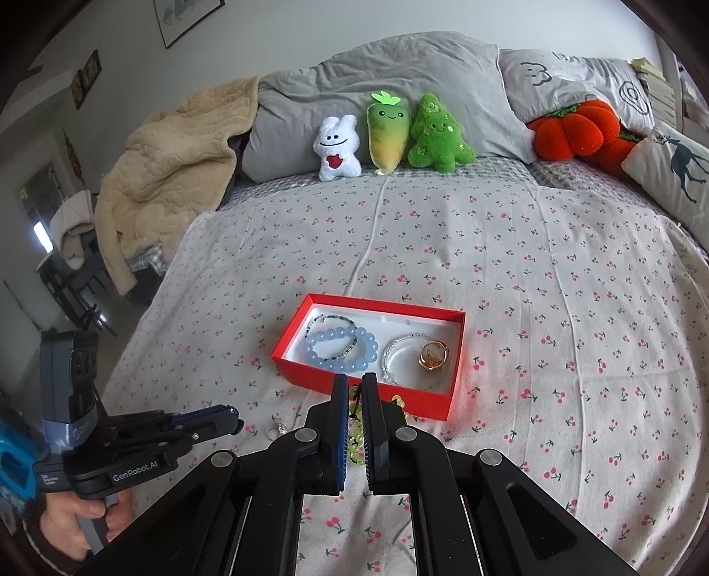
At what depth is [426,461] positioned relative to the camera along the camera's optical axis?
6.5 centimetres

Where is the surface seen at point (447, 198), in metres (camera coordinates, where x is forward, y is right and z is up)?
(0.420, 0.156, 0.194)

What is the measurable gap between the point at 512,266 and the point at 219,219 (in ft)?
2.218

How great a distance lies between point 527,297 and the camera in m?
0.294

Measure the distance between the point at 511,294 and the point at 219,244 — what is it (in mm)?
609

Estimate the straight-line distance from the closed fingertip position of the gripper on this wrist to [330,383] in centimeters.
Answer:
13.2

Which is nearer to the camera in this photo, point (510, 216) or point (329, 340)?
point (329, 340)

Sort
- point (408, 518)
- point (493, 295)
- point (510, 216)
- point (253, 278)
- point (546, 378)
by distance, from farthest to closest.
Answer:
point (253, 278) > point (510, 216) > point (493, 295) > point (546, 378) > point (408, 518)

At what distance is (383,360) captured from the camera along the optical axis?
0.842ft

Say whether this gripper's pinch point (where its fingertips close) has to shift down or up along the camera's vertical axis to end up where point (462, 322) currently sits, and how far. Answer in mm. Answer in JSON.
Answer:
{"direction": "up", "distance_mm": 27}

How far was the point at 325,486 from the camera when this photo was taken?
6.4cm

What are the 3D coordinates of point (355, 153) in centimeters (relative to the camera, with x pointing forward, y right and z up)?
(62.3, -0.1, 41.3)

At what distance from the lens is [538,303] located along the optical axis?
286mm

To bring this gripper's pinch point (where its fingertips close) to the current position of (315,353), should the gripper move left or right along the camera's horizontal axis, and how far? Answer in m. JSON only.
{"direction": "left", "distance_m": 0.042}

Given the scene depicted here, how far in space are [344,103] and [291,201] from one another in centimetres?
37.6

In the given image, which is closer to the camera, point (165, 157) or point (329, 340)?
point (329, 340)

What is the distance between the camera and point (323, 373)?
0.794ft

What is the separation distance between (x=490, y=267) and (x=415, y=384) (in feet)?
0.713

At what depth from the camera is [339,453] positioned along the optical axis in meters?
0.073

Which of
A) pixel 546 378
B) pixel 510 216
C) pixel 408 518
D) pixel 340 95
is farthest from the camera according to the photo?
pixel 340 95

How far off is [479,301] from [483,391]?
0.375 ft

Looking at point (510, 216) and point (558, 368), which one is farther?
point (510, 216)

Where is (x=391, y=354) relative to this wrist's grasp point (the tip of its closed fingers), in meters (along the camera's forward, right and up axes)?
(0.131, 0.033, -0.005)

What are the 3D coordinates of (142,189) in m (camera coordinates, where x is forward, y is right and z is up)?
(0.749, -0.845, 0.485)

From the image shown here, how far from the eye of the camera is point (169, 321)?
0.454 metres

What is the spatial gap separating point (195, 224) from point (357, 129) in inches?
20.95

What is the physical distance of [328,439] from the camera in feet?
0.255
